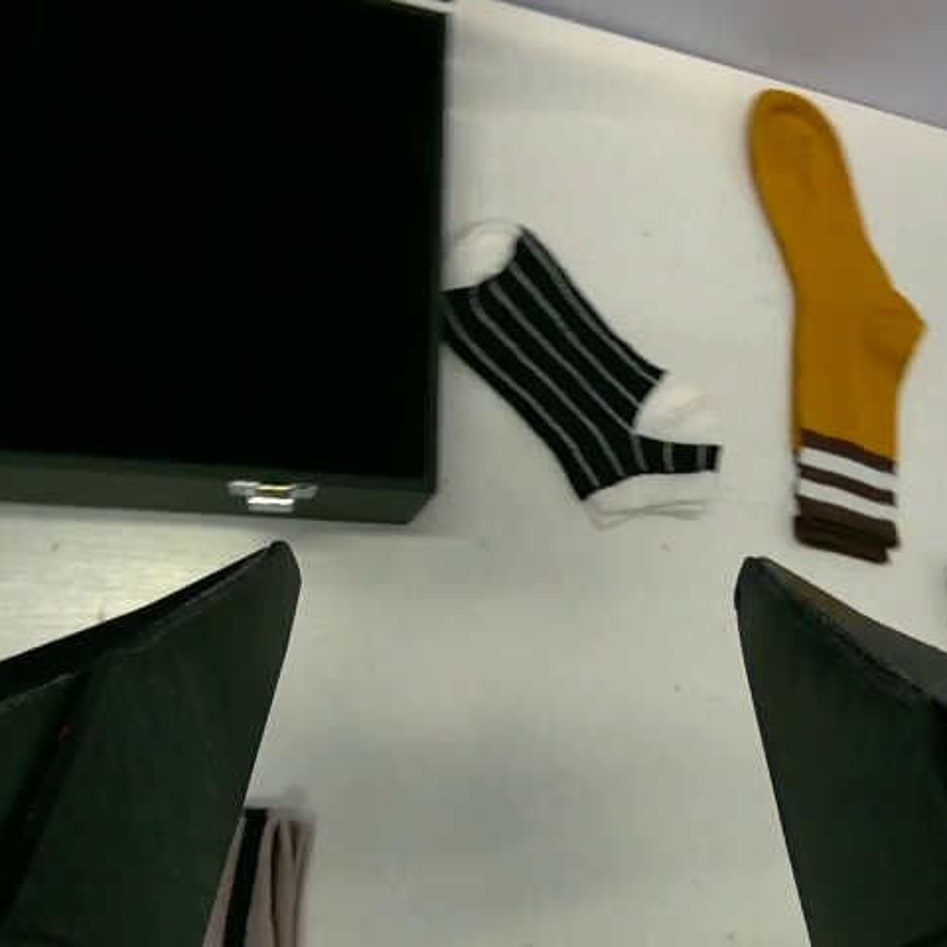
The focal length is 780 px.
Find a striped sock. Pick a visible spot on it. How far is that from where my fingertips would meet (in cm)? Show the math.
Where the fingertips would meet: pixel (514, 570), depth ≈ 14.9 cm
Striped sock: pixel (519, 324), depth ≈ 42.4 cm
Forward = object depth - fingertip depth = 42.4 - 14.9 = 27.5 cm
Right of the fingertips ≈ -0.8 cm
Down from the fingertips ≈ -10.2 cm
Total distance = √(forward² + right² + down²) = √(27.5² + (-0.8)² + (-10.2)²) = 29.3 cm
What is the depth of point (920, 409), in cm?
51.7
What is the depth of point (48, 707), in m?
0.076
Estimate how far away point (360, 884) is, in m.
0.342
